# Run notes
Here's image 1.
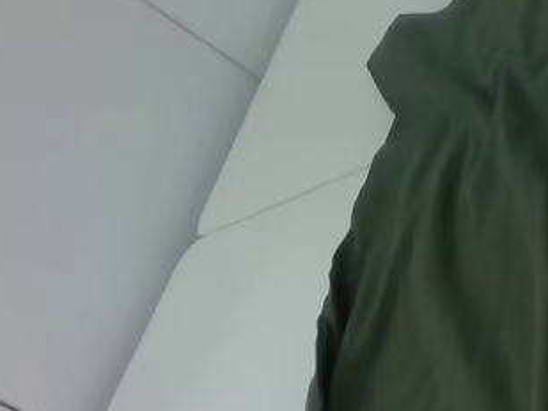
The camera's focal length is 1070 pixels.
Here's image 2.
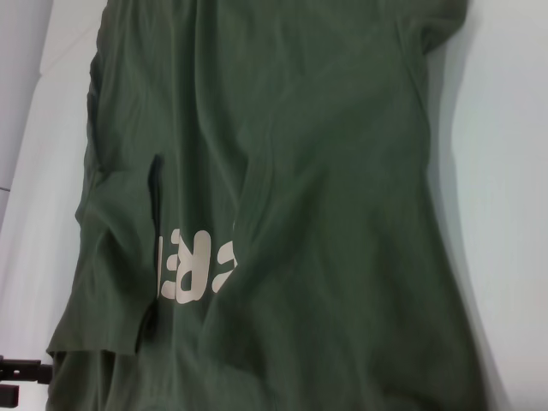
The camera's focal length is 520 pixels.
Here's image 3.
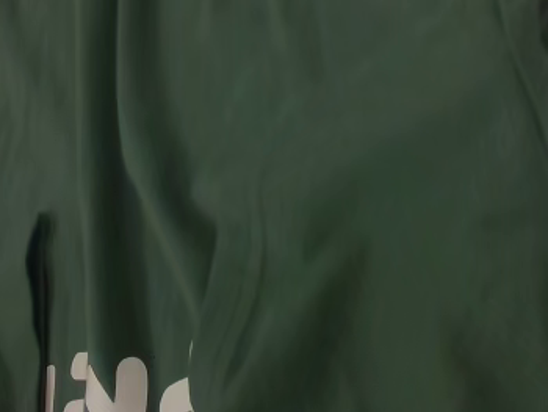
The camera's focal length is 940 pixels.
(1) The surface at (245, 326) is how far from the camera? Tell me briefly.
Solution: Depth: 31.0 cm.
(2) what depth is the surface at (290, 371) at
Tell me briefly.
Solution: Roughly 28.5 cm from the viewpoint.
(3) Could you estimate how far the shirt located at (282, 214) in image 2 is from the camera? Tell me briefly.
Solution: Roughly 29.5 cm.
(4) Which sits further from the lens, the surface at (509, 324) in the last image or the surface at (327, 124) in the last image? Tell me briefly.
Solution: The surface at (327, 124) in the last image, it's more distant.
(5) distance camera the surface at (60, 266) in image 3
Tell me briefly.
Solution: Looks like 42.9 cm.
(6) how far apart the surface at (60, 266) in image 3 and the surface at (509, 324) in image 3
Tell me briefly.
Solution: roughly 24.4 cm
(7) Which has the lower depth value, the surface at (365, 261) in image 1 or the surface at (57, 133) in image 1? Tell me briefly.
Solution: The surface at (365, 261) in image 1 is the nearer one.
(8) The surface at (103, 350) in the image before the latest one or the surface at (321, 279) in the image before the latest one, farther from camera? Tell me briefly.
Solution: The surface at (103, 350) in the image before the latest one is deeper.
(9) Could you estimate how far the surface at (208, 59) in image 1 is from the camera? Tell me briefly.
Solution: Its depth is about 105.5 cm.
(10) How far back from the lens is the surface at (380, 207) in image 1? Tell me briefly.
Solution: Depth: 64.0 cm.
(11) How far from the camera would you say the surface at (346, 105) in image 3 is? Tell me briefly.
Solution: 31.5 cm from the camera.
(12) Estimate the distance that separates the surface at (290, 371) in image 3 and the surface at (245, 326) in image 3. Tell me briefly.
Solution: They're about 3.1 cm apart.
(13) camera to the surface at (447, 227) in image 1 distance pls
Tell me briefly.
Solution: Its depth is about 56.3 cm.
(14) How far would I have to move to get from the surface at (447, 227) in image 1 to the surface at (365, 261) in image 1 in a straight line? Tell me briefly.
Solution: That's roughly 7.2 cm.
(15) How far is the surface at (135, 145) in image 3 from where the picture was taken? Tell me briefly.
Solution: It's roughly 39.9 cm from the lens.
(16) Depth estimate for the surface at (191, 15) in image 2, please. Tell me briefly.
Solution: 46.0 cm from the camera.
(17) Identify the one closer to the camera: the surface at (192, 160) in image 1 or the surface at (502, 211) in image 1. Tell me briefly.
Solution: I'd say the surface at (502, 211) in image 1.
